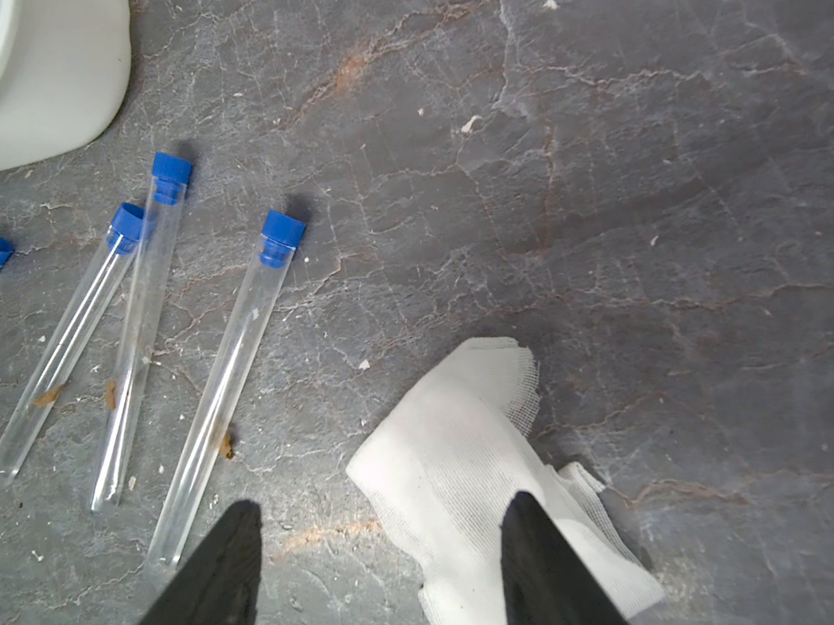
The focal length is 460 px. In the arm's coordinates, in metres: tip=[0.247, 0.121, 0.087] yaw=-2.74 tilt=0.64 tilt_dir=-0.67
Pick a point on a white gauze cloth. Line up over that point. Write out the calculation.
White gauze cloth: pixel (443, 465)
Where the gripper would land: (436, 462)
Offset right in the image ≈ 0.003 m
Offset up in the image ≈ -0.001 m
Image right, in the arm's axes = (cos(yaw), sin(yaw)) = (cos(-2.74), sin(-2.74)) = (-0.920, -0.391)
Image up, in the arm's axes = (-sin(yaw), cos(yaw)) = (0.391, -0.920)
Move = offset right * image right + offset up * image up = 0.003 * (-0.920, -0.391) + (-0.001) * (0.391, -0.920) = (-0.003, 0.000) m
Target = tip + move = (0.247, 0.121) + (-0.003, 0.000) = (0.244, 0.121) m
Distance to move = sqrt((-0.003)^2 + 0.000^2) = 0.003 m
Lined up already (within 0.02 m)? 0.003 < 0.02, so yes
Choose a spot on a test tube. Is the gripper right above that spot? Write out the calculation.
Test tube: pixel (283, 231)
Where the gripper would land: (436, 462)
Offset right in the image ≈ -0.064 m
Offset up in the image ≈ 0.074 m
Image right, in the arm's axes = (cos(yaw), sin(yaw)) = (cos(-2.74), sin(-2.74)) = (-0.920, -0.391)
Image up, in the arm's axes = (-sin(yaw), cos(yaw)) = (0.391, -0.920)
Move = offset right * image right + offset up * image up = -0.064 * (-0.920, -0.391) + 0.074 * (0.391, -0.920) = (0.088, -0.043) m
Target = tip + move = (0.247, 0.121) + (0.088, -0.043) = (0.335, 0.078) m
Distance to move = sqrt(0.088^2 + (-0.043)^2) = 0.098 m
Lined up (within 0.02 m)? 0.098 >= 0.02, so no
